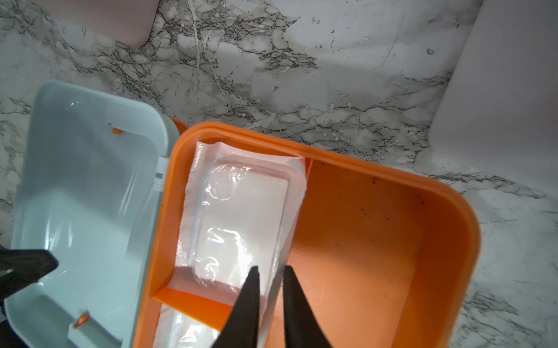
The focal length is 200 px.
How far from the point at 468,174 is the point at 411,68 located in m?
0.12

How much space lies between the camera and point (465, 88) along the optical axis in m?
0.20

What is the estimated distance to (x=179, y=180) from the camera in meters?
0.12

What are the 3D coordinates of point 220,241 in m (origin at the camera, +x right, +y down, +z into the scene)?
(-0.032, 0.043, 0.123)

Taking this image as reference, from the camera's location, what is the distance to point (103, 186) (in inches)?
6.76

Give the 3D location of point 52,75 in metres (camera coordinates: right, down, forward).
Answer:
(-0.343, -0.135, 0.303)

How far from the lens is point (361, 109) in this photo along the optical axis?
0.22m

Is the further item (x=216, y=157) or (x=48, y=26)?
(x=48, y=26)

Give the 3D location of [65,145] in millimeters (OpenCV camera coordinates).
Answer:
(-189, -20, 179)

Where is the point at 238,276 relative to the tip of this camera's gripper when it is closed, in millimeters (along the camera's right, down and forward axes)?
(-21, 12, 27)

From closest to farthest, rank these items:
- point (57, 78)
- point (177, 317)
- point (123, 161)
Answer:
point (177, 317), point (123, 161), point (57, 78)

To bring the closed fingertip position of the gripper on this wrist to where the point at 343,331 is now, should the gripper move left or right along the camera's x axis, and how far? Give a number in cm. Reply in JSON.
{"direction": "right", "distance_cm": 4.5}

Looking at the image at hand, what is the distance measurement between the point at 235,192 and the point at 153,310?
87mm

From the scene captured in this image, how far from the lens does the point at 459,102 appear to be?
19.8cm

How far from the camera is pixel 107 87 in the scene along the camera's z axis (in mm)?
283

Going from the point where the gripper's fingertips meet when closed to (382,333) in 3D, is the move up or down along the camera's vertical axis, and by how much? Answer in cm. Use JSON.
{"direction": "down", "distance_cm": 4.3}

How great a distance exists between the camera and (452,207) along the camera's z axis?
9.0 centimetres

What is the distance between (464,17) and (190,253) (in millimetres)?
324

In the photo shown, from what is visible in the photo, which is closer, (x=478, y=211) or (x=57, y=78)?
(x=478, y=211)

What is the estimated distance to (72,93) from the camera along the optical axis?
161mm

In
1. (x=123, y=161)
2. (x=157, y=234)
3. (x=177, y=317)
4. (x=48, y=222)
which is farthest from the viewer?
(x=48, y=222)

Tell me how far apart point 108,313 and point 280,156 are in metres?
0.20

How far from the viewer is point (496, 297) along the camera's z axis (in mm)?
195

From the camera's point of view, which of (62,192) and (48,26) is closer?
(62,192)

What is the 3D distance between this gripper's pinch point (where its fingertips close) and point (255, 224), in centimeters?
3.2

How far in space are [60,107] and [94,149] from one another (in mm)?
45

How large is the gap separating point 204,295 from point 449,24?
321 mm
